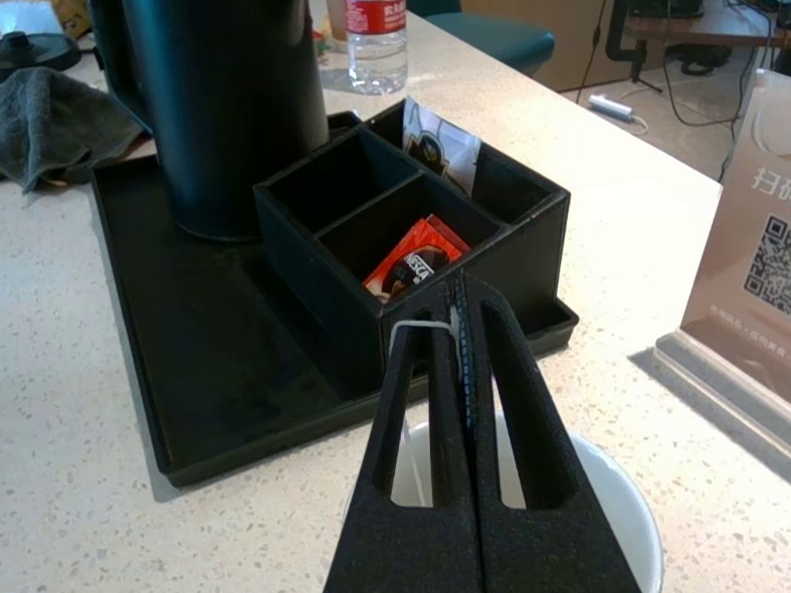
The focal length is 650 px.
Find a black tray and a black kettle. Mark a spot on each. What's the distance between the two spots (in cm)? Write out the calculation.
Black tray: pixel (249, 393), depth ~ 36.6 cm
Black kettle: pixel (204, 29), depth ~ 40.0 cm
Difference across the image ~ 22.4 cm
Depth difference = 40.0 - 36.6 = 3.4 cm
Total distance = sqrt(difference across the image**2 + depth difference**2) = sqrt(22.4**2 + 3.4**2) = 22.7 cm
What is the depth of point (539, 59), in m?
1.59
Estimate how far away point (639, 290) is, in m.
0.43
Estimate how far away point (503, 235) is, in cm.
33.3
